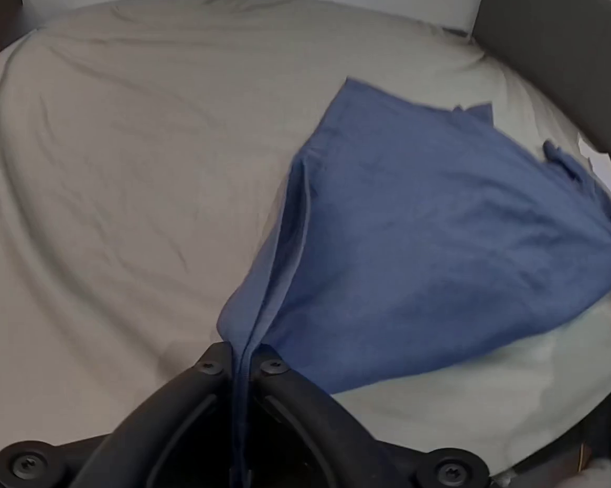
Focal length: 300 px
1. Does the spot at (39,120) appear deeper in the image than the spot at (390,286)?
yep
2. How do the spot at (237,145) and the spot at (125,401) compare, which is closer to the camera?
Pretty sure it's the spot at (125,401).
3. Farther one, the spot at (424,219) or the spot at (258,2)?
That's the spot at (258,2).
4. So is the spot at (89,119) further from the camera than 100mm, would you say?
yep
